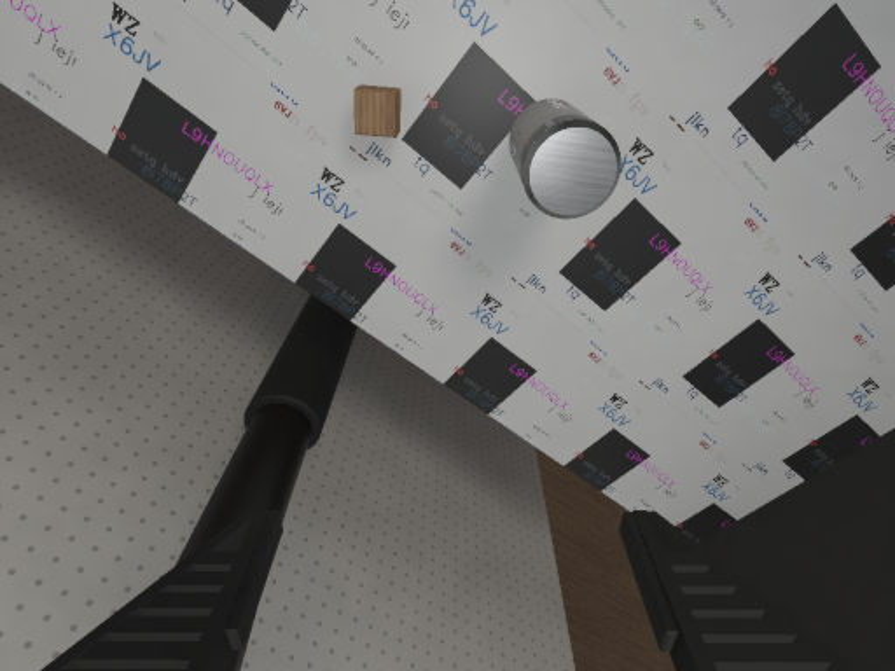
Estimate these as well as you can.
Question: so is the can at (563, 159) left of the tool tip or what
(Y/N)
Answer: N.

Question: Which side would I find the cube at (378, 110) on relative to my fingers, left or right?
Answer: Left.

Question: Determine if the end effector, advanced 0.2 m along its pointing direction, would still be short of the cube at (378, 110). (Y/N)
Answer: Y.

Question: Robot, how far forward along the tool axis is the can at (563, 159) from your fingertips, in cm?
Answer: Around 28 cm.

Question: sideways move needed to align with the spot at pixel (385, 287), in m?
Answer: Left by 0.07 m.

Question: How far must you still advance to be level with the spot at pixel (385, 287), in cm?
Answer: Around 41 cm.

